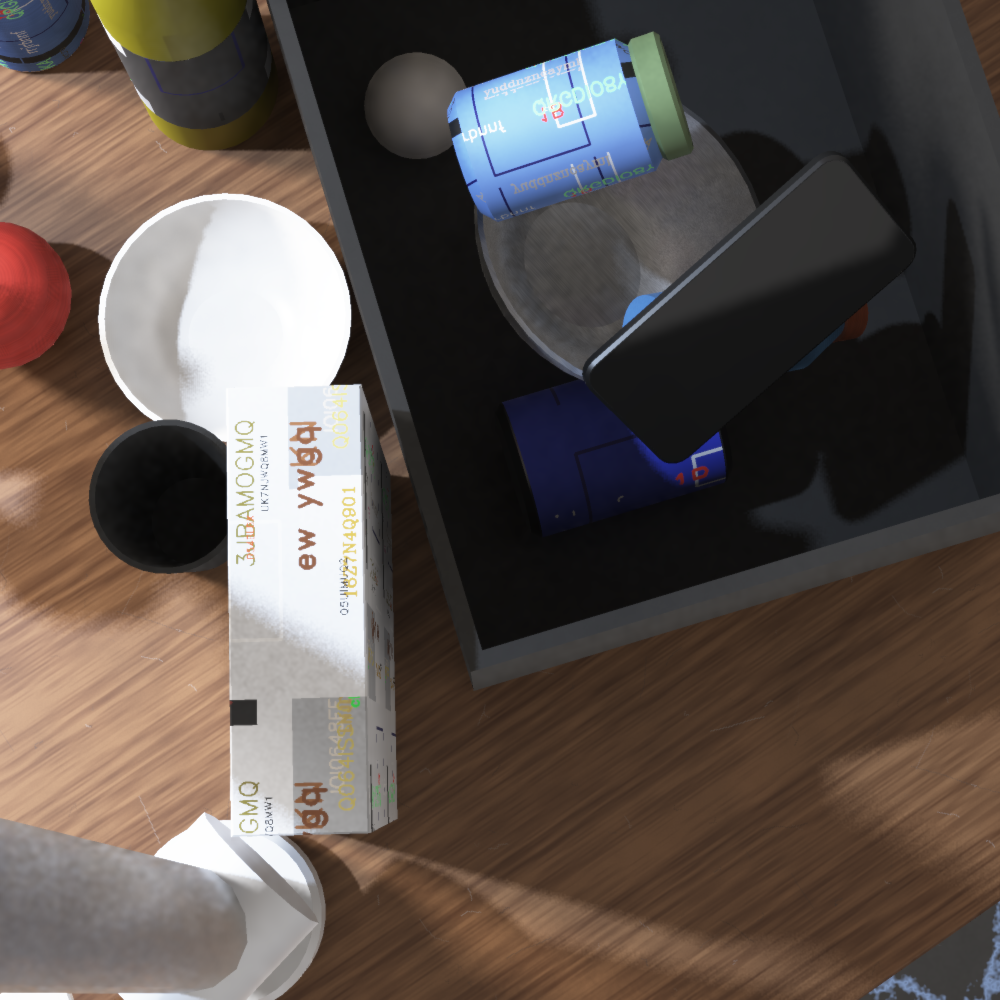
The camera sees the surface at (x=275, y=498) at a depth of 88.7 cm.
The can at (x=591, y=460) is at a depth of 109.1 cm.
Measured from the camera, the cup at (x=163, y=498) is 115.9 cm away.
